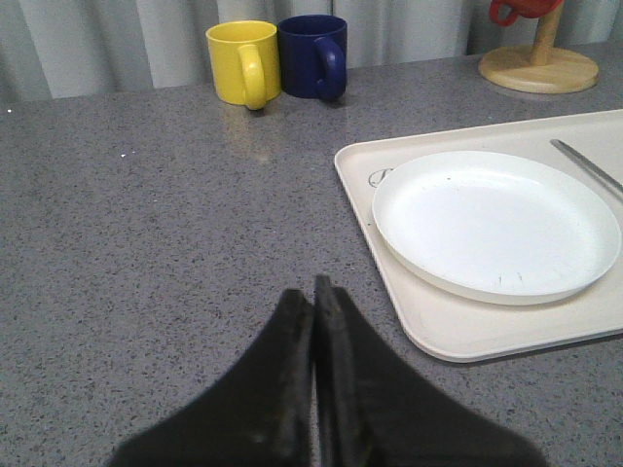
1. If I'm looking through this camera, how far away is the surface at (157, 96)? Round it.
26 in.
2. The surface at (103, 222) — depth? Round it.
17 in.
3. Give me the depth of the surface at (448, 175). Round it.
18 in.
